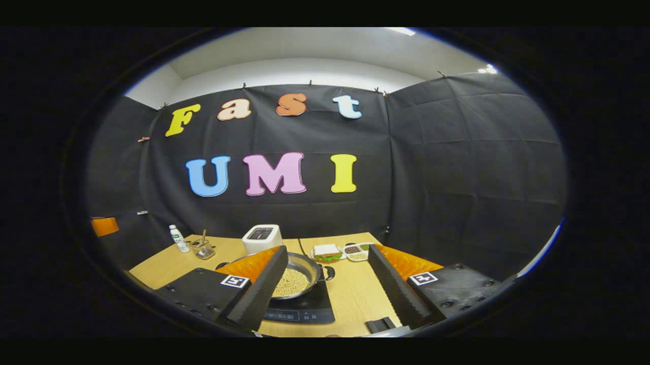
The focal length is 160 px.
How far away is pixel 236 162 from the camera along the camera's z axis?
2.506 feet

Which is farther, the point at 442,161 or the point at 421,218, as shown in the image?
the point at 421,218

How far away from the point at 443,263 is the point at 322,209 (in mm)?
822

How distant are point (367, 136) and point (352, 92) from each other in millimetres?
394

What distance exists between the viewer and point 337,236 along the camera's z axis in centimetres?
83.4

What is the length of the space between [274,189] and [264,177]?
10.0 centimetres

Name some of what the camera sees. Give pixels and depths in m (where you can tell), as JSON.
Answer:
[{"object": "divided dish", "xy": [358, 250], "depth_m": 0.614}, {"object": "pot", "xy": [297, 276], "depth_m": 0.410}, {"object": "white toaster", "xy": [261, 237], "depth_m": 0.543}, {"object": "cooktop", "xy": [304, 310]}, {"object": "small bottle", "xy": [177, 238]}, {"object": "table", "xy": [162, 263]}]

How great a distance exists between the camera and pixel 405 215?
840 mm

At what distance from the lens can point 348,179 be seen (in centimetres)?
88.4

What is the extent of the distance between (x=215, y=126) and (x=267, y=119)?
0.382 metres

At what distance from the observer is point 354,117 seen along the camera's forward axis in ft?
2.713

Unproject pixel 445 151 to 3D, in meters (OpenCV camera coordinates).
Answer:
(0.594, -0.242, 0.538)

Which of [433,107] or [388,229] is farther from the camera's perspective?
[388,229]

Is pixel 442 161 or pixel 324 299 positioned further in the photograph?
pixel 442 161

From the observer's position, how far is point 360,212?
92.9 cm

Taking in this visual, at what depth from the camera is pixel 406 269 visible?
0.083 metres

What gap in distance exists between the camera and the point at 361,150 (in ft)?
2.854

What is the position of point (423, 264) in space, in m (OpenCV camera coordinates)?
(0.074, 0.059, 0.084)
